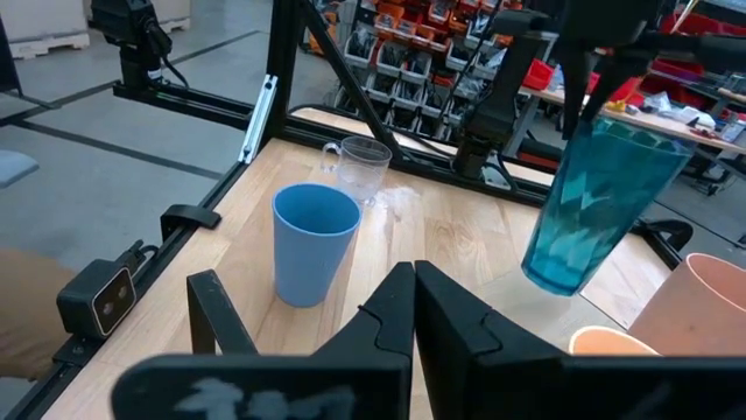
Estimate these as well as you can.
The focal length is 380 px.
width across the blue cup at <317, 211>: 7 cm
